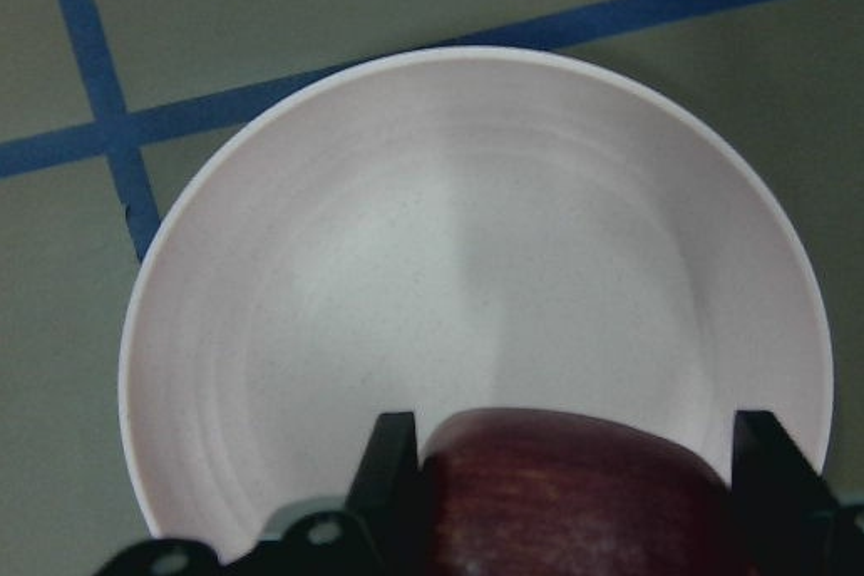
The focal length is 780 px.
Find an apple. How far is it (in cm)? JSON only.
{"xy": [585, 548], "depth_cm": 13.0}
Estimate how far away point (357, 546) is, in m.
0.10
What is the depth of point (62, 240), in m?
0.23
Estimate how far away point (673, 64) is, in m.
0.23
